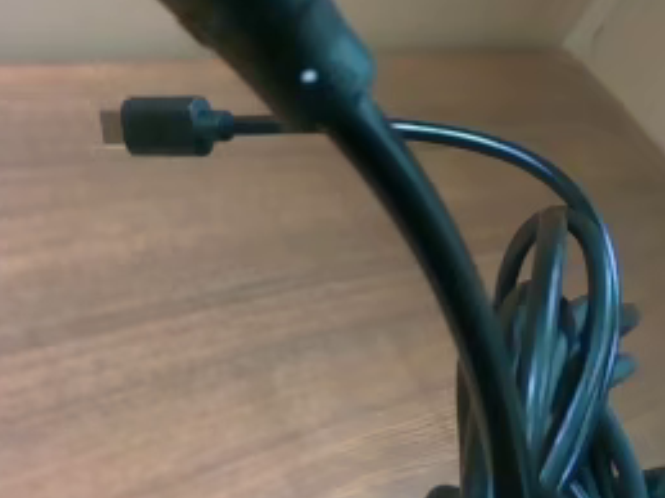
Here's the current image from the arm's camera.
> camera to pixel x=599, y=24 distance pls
94.6 centimetres.
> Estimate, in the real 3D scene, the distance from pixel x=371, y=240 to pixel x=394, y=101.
19.0 centimetres.
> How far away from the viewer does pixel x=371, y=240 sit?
63.8 centimetres.
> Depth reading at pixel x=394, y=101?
77.4 centimetres.
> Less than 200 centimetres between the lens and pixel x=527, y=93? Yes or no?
Yes.
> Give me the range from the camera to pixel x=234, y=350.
53.2 centimetres.
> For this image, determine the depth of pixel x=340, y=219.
64.2 centimetres.
